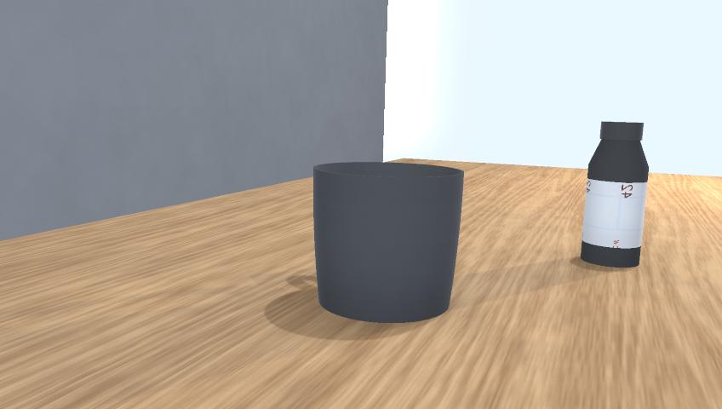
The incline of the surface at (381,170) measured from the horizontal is 90 degrees.
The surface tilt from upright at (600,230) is 0 degrees.
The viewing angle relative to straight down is 81 degrees.
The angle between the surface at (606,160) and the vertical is 22 degrees.
